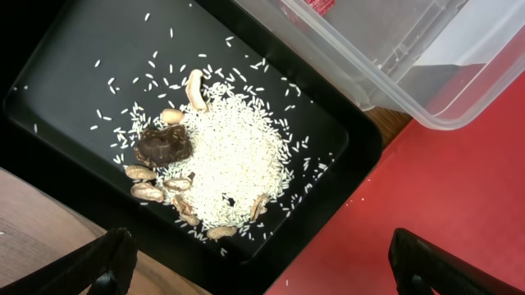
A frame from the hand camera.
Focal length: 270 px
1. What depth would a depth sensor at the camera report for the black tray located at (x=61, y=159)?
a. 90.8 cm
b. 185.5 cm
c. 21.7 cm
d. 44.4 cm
c. 21.7 cm
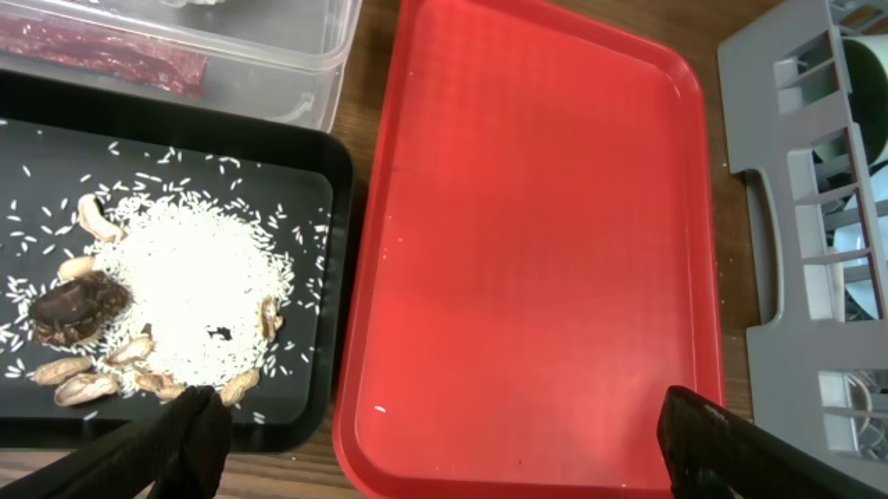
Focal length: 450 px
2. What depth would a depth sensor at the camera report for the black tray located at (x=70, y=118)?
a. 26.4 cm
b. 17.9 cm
a. 26.4 cm
